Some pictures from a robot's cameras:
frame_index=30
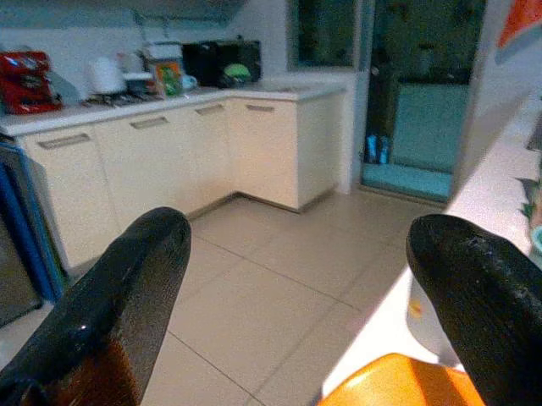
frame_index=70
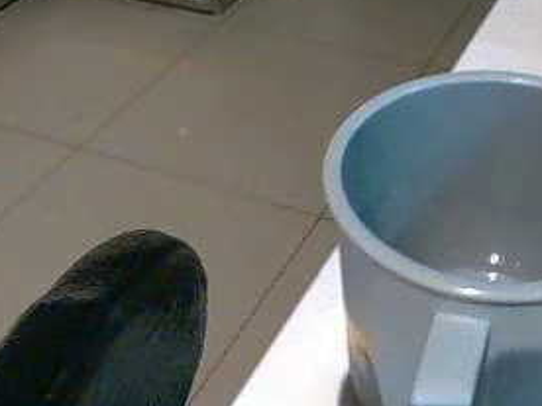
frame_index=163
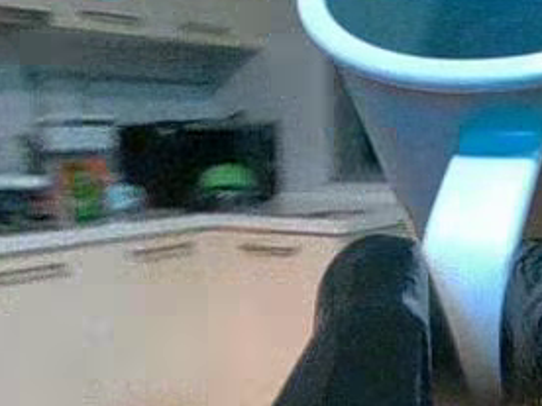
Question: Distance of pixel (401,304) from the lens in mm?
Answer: 77

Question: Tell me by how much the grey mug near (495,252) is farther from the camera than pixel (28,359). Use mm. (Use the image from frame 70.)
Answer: 172

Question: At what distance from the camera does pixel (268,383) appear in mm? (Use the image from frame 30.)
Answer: 1008

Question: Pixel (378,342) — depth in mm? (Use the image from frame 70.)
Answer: 189

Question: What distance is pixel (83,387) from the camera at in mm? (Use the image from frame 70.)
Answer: 70

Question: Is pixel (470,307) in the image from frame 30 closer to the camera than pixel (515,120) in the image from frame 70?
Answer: yes

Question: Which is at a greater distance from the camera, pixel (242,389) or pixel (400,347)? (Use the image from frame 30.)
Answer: pixel (242,389)

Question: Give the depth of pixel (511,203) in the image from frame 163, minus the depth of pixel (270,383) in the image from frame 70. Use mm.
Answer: -146

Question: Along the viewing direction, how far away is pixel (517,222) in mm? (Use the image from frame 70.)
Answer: 234

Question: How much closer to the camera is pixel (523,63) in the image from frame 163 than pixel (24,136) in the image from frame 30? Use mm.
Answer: 1123

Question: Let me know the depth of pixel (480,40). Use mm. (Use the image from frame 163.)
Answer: 166

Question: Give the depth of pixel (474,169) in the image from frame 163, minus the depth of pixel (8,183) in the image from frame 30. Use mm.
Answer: -1093

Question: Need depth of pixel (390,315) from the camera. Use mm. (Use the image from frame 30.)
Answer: 319

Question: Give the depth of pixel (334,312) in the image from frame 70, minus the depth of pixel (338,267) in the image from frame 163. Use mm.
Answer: 165

